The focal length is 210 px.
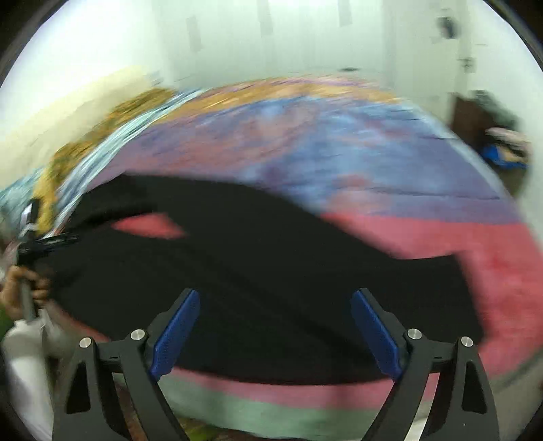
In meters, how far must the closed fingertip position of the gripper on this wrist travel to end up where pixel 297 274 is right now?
0.066

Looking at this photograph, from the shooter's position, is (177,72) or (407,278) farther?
(177,72)

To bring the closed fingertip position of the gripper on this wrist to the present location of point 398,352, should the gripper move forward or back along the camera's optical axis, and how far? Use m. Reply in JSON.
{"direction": "back", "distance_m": 0.071}

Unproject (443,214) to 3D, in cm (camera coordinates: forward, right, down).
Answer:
(26.0, 27.5, -2.6)

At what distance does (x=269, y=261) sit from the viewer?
0.200m

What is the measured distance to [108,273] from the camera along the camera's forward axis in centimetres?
21.6

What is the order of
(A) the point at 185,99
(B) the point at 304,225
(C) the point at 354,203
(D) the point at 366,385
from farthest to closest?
(A) the point at 185,99
(C) the point at 354,203
(B) the point at 304,225
(D) the point at 366,385

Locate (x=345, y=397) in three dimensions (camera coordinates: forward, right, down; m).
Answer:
(0.129, 0.060, 0.144)

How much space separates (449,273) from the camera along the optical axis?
0.523ft

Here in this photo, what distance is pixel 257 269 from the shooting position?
0.193 metres

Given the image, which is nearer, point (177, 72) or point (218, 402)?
point (218, 402)

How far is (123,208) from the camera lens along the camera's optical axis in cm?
32.4

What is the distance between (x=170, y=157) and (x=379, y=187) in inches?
19.87

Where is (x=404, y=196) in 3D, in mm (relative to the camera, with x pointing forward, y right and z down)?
(298, 215, -56)

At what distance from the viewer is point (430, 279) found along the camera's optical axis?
0.164m

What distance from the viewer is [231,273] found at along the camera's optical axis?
0.194m

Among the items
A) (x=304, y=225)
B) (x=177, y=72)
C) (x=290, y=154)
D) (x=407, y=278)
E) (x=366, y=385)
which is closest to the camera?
(x=366, y=385)

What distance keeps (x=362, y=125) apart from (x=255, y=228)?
406 mm

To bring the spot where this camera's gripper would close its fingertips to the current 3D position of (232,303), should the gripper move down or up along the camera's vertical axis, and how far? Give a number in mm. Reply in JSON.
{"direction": "down", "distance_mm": 32}

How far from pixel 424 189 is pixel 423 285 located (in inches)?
8.95

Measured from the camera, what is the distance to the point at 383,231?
0.844ft

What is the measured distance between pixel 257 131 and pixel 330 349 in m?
0.502

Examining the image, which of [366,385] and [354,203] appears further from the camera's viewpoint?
[354,203]

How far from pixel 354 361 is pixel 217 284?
148 millimetres

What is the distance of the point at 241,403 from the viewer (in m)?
0.136

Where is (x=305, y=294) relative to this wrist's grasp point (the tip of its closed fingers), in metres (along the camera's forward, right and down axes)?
(0.056, 0.027, 0.022)

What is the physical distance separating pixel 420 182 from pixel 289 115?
0.401 metres
